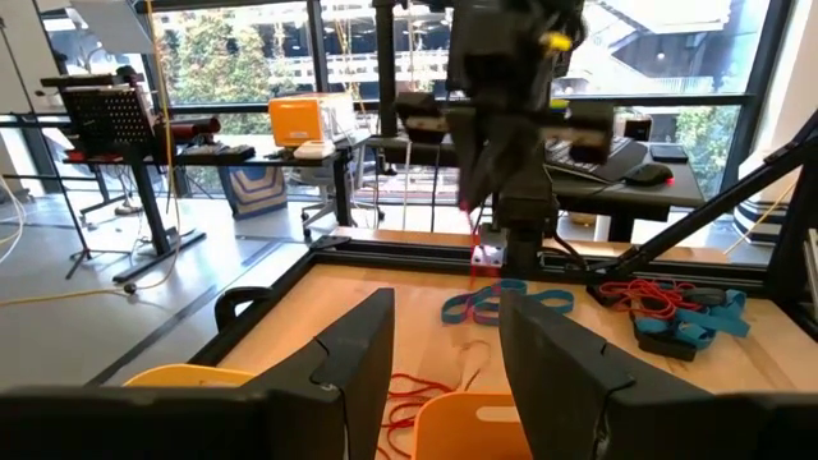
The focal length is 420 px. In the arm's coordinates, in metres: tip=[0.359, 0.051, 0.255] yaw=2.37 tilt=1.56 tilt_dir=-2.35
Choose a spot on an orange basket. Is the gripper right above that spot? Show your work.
Orange basket: pixel (467, 422)
Where the gripper would land: below the picture
Error right in the picture ~ 0.027 m
Error up in the picture ~ 0.162 m
Picture right, in the arm's axes = (cos(yaw), sin(yaw)) = (cos(2.37), sin(2.37)) = (-0.717, 0.697)
Picture up, in the arm's axes = (-sin(yaw), cos(yaw)) = (-0.697, -0.717)
Move = error right * picture right + error up * picture up = 0.027 * (-0.717, 0.697) + 0.162 * (-0.697, -0.717) = (-0.132, -0.097) m
Target = tip + move = (0.359, 0.051) + (-0.132, -0.097) = (0.227, -0.046) m
Distance to move = sqrt((-0.132)**2 + (-0.097)**2) = 0.164 m
Lined up (within 0.02 m)? 0.164 >= 0.02, so no
